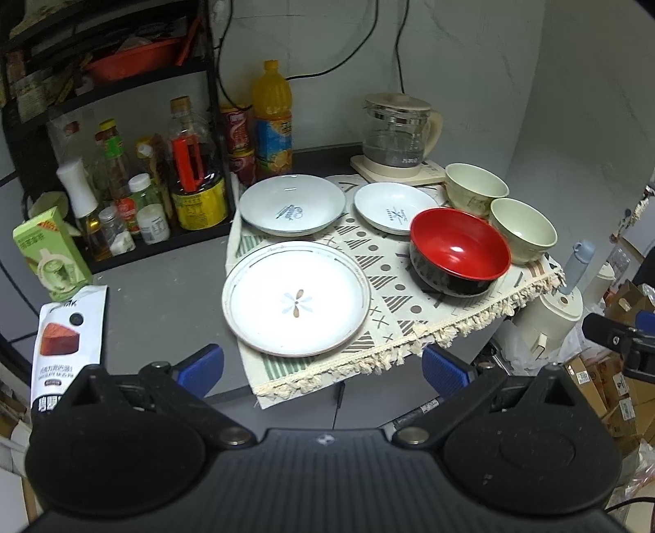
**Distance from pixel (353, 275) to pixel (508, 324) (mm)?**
781 millimetres

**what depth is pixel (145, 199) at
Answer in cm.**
46 centimetres

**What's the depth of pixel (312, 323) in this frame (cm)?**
41 centimetres

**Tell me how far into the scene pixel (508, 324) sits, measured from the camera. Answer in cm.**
91 centimetres

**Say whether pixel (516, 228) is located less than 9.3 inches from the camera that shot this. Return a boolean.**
false

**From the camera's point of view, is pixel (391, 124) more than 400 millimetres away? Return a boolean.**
true

